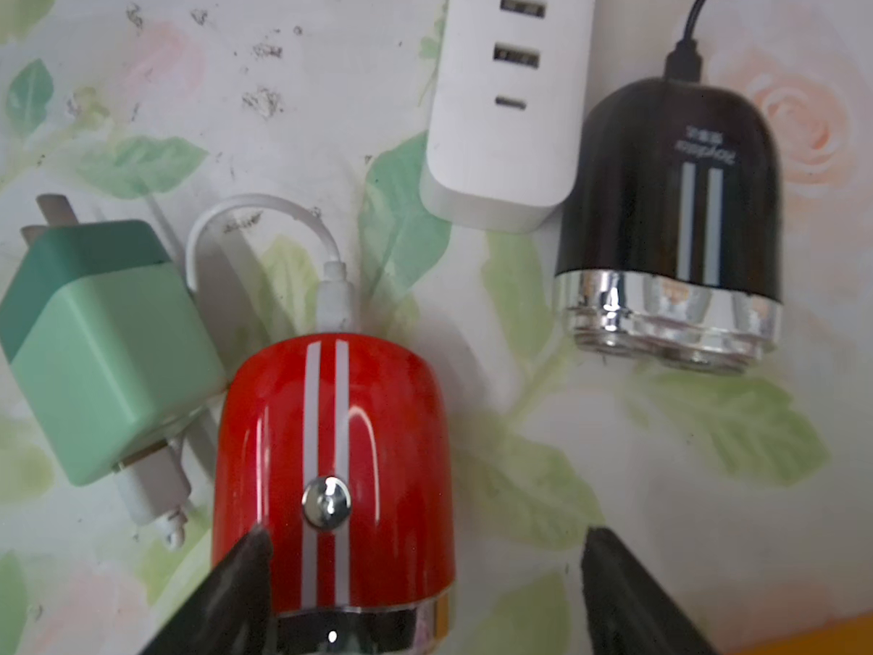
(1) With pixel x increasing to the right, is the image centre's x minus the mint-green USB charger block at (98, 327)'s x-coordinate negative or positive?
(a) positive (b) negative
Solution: a
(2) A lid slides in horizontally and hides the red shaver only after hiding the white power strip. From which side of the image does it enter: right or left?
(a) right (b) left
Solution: a
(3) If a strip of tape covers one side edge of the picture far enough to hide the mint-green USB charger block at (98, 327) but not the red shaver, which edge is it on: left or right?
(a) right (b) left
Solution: b
